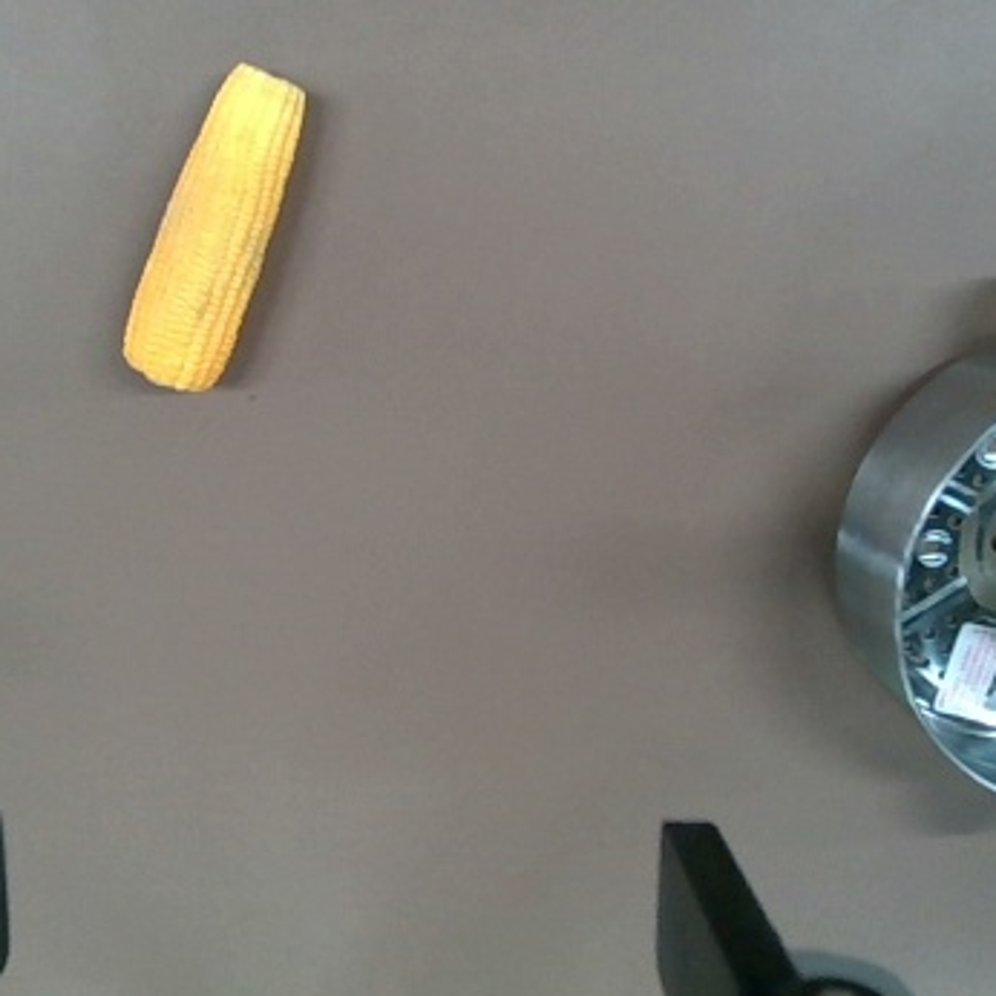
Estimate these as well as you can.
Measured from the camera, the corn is 51.7cm away.
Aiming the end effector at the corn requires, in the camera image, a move up.
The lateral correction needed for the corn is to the left.
